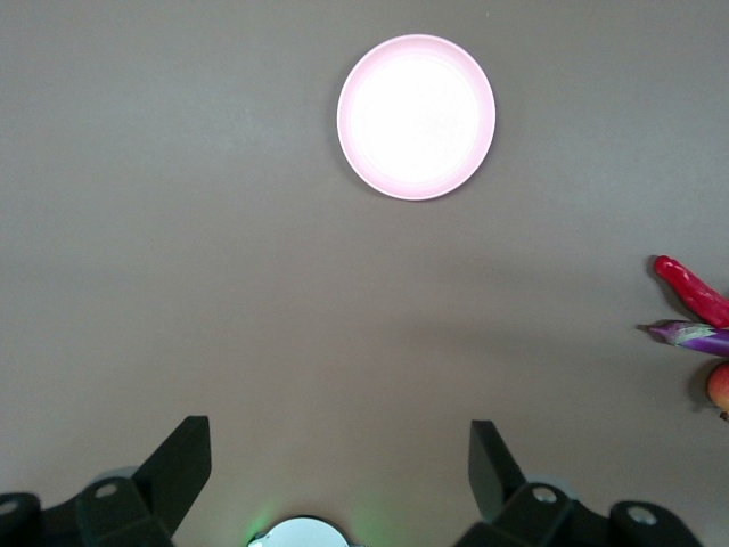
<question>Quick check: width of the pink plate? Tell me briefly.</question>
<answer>The pink plate: about 20.1 centimeters.</answer>
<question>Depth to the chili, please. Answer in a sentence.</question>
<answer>It's about 58.7 centimeters away.</answer>
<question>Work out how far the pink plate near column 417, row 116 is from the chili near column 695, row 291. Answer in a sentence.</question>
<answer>That's roughly 43.8 centimeters.</answer>
